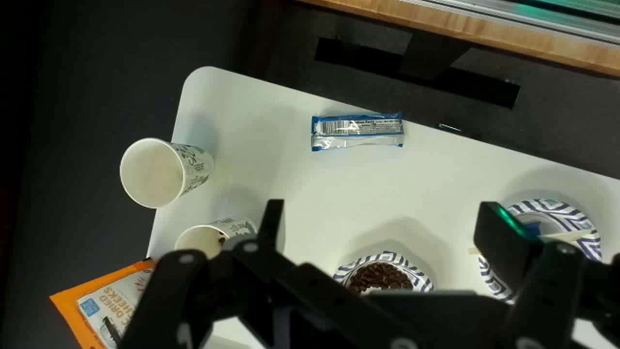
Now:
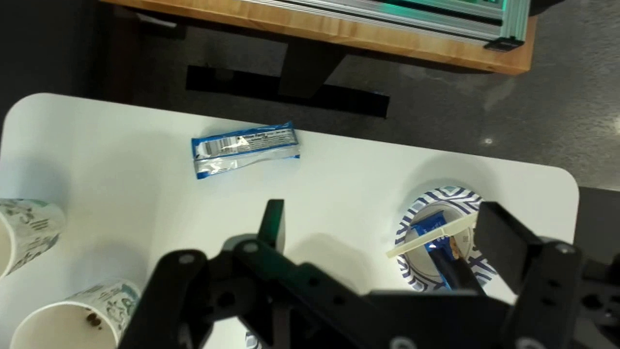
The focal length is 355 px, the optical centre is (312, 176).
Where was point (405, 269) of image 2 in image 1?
[484, 268]
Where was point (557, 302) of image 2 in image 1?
on the gripper
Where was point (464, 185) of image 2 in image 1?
[570, 202]
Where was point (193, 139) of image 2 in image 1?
[313, 117]
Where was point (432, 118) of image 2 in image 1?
[570, 115]
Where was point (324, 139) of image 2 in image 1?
[429, 133]
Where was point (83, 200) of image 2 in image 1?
[227, 153]
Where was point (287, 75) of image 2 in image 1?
[410, 56]
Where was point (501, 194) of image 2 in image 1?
[613, 220]
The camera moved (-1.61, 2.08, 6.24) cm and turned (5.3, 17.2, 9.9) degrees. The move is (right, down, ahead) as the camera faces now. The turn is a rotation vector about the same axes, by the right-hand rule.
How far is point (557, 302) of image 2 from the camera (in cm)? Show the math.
Same point in image 1: it moves with the camera, so can't triangulate
Depth by eye ≈ 8.4 cm
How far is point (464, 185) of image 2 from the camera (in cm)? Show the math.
Same point in image 1: (570, 202)
Lens distortion: small
Without the rotation = (570, 202) rotated by (-5.3, -17.2, -9.9) degrees = (437, 199)
Disparity in x = 437 - 464 = -27 px
Pixels from centre = 437 - 312 = 125 px
Depth = (focal length × move right - pixels from centre × move ahead) / disparity = (355 × (-1.61) - 125 × 6.24) / (-27) = (-571.55 - 780) / (-27) = -1351.55 / (-27) = 50.1 cm
